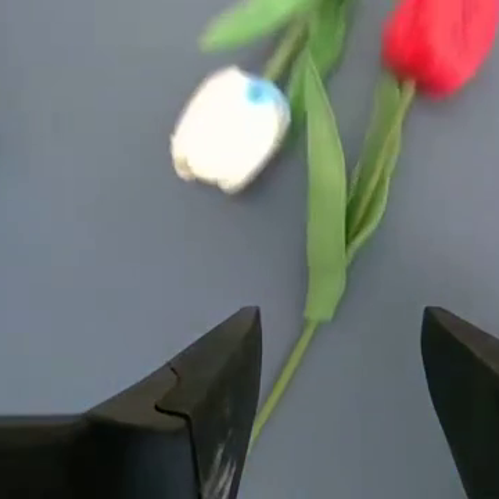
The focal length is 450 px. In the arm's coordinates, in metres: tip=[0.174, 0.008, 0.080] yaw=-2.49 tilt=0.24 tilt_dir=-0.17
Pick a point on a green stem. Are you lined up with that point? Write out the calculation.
Green stem: at (325, 250)
Spot straight below the gripper: (359, 257)
Gap right in the picture ≈ -0.015 m
Gap up in the picture ≈ 0.004 m
Picture right, in the arm's axes = (cos(yaw), sin(yaw)) = (cos(-2.49), sin(-2.49)) = (-0.795, -0.606)
Picture up, in the arm's axes = (-sin(yaw), cos(yaw)) = (0.606, -0.795)
Move = gap right × picture right + gap up × picture up = -0.015 × (-0.795, -0.606) + 0.004 × (0.606, -0.795) = (0.014, 0.006) m
New position = tip + move = (0.174, 0.008) + (0.014, 0.006) = (0.188, 0.014) m
Distance to move = √(0.014² + 0.006²) = 0.015 m
Lined up (within 0.02 m)? 0.015 < 0.02, so yes
